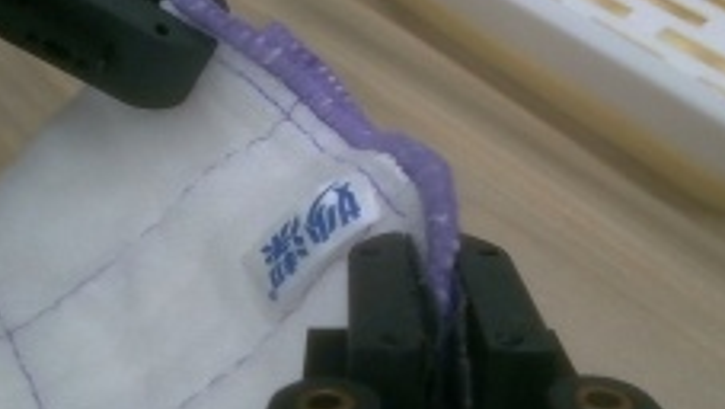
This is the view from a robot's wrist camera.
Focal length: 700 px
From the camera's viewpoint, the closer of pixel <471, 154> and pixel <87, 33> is pixel <87, 33>.
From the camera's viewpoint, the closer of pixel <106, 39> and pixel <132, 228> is pixel <106, 39>.
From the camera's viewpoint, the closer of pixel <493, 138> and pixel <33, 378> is pixel <33, 378>.
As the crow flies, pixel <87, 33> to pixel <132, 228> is 4.6 cm.
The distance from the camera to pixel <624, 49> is 15.7 cm.
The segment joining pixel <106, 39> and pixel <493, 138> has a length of 9.4 cm.
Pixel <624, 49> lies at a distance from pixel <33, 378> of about 15.2 cm.
